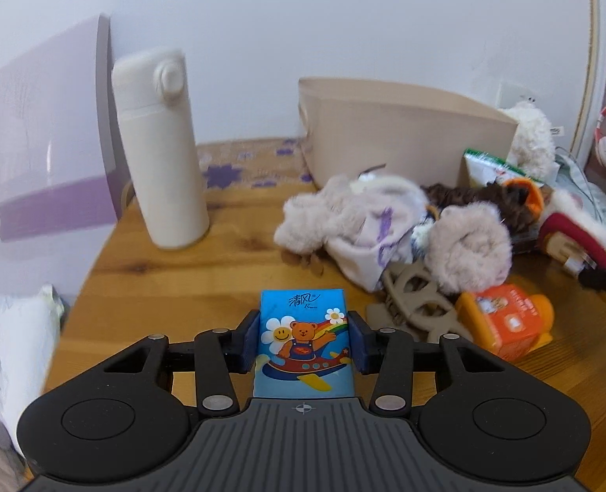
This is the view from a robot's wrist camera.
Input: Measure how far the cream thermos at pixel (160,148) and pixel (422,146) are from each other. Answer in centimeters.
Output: 25.7
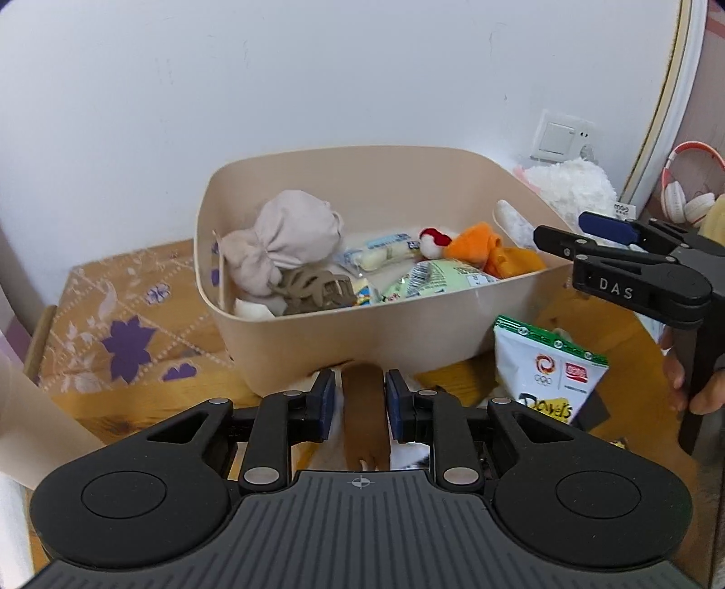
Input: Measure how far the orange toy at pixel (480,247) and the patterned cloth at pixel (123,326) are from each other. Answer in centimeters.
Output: 35.1
